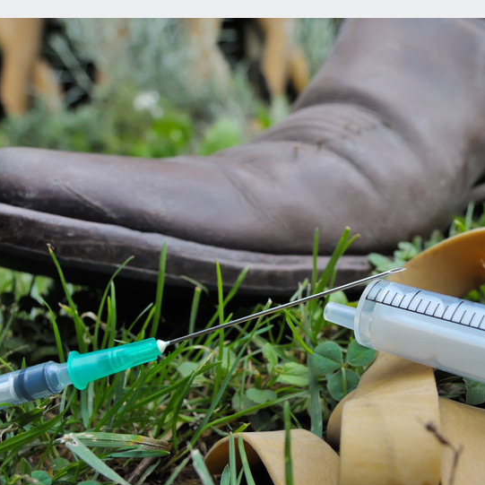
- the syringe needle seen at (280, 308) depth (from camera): 13 centimeters
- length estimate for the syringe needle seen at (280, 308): 4 centimeters
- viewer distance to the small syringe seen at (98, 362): 13 centimeters
